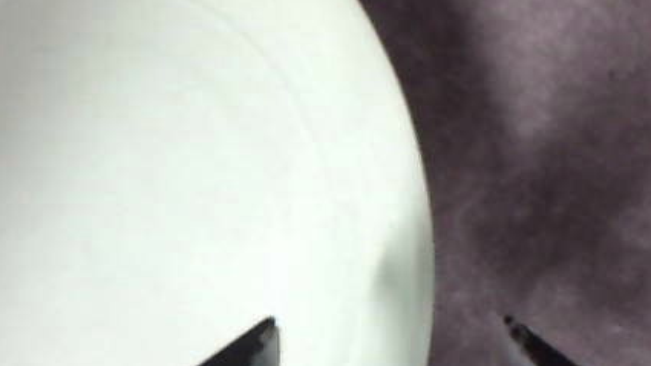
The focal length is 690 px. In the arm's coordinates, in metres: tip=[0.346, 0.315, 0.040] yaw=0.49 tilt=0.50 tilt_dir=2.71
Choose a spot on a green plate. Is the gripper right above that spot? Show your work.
Green plate: at (127, 175)
Going straight down, the gripper lands at: (407, 329)
Error right in the image ≈ -0.081 m
Error up in the image ≈ 0.033 m
Image right, in the arm's axes = (cos(yaw), sin(yaw)) = (cos(0.49), sin(0.49)) = (0.882, 0.471)
Image up, in the arm's axes = (-sin(yaw), cos(yaw)) = (-0.471, 0.882)
Move = error right × image right + error up × image up = -0.081 × (0.882, 0.471) + 0.033 × (-0.471, 0.882) = (-0.087, -0.009) m
Goal = tip + move = (0.346, 0.315) + (-0.087, -0.009) = (0.259, 0.306) m
Length of the move = √((-0.087)² + (-0.009)²) = 0.087 m
Lined up (within 0.02 m)? 0.087 ≥ 0.02, so no
